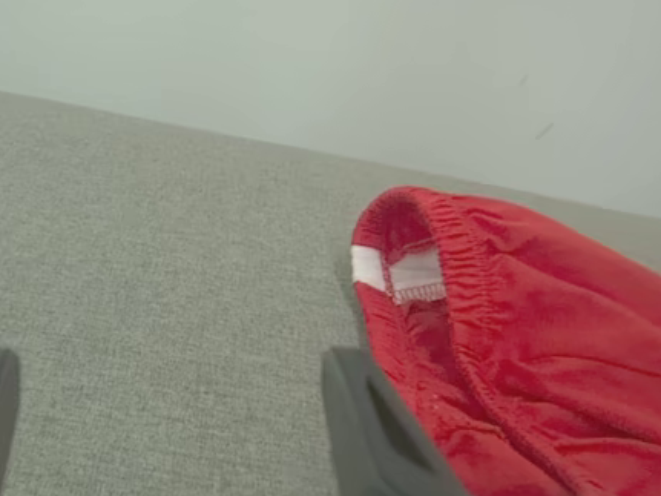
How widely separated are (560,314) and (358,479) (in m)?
0.207

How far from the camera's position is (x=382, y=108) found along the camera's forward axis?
2.162 ft

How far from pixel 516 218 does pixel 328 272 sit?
0.076 metres

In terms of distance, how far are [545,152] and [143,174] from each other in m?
0.421

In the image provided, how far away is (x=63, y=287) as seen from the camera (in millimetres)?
264

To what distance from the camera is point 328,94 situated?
64.7cm

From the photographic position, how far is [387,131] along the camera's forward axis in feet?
2.188

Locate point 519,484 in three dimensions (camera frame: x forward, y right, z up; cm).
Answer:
(20.5, 5.0, -6.3)

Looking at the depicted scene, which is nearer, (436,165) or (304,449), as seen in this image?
(304,449)

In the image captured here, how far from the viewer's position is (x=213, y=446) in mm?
221

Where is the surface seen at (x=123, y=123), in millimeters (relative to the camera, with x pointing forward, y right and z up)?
(440, -123, 75)

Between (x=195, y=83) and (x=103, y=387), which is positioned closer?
(x=103, y=387)

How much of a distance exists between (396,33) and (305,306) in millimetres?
393

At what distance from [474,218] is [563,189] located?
437mm

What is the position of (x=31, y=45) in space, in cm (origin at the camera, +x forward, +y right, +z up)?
(59.1, -24.1, 16.8)

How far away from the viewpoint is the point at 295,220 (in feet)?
1.188

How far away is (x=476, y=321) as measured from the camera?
0.276 m

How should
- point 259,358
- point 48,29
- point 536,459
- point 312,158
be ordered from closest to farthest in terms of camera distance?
point 536,459 < point 259,358 < point 312,158 < point 48,29

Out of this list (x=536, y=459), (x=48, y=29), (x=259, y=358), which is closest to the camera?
(x=536, y=459)

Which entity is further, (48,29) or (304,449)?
(48,29)

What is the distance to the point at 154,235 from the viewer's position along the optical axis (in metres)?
0.313

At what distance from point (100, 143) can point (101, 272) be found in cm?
14.1

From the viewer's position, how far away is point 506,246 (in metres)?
0.294
